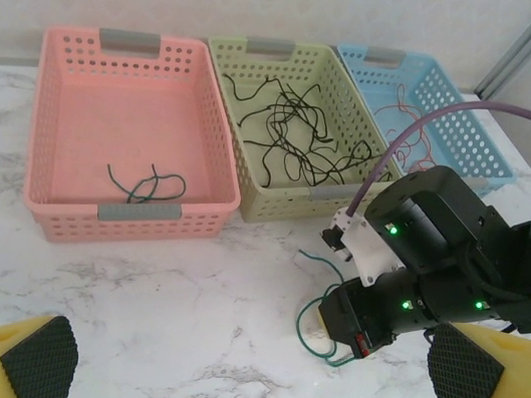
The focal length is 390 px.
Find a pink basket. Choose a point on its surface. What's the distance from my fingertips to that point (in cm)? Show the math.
Where the fingertips would meet: at (253, 342), depth: about 9.5 cm
Pink basket: at (128, 100), depth: about 56.7 cm
Forward = object depth - fingertip depth = 56.7 - 9.5 = 47.2 cm
Right of the fingertips: about -17.6 cm
Down from the fingertips: about -20.3 cm
Distance = sqrt(forward^2 + right^2 + down^2) = sqrt(47.2^2 + (-17.6)^2 + (-20.3)^2) = 54.3 cm
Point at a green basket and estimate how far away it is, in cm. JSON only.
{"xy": [249, 60], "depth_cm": 60.8}
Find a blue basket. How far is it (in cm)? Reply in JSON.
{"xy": [383, 72], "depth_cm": 70.5}
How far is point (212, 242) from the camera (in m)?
0.479
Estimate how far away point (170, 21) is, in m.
0.588
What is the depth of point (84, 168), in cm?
48.5
